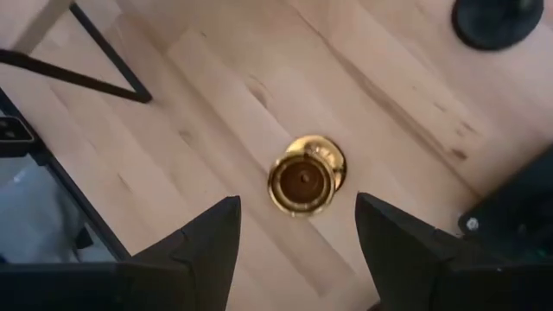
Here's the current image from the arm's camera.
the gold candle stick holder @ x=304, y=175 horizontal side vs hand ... right
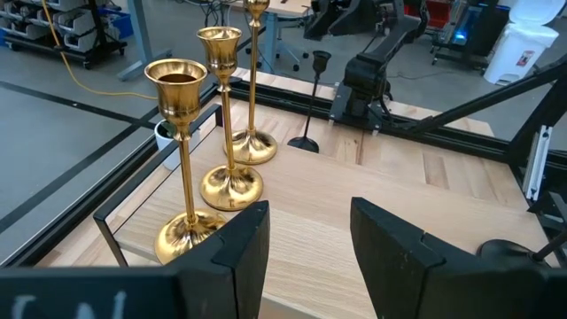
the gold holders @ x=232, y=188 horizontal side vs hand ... left
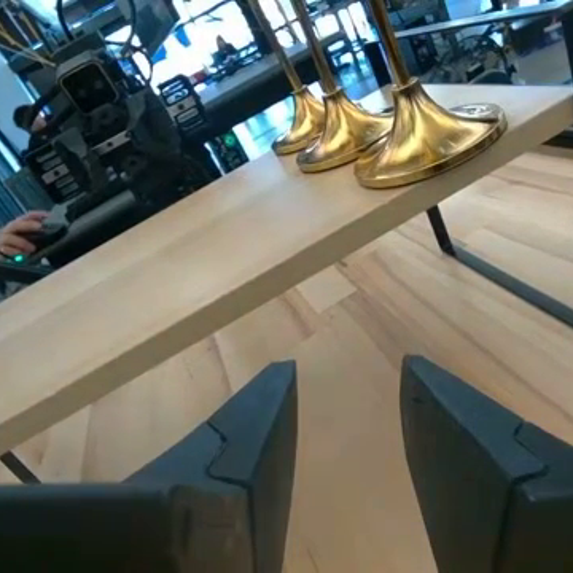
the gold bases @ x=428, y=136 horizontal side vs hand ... right
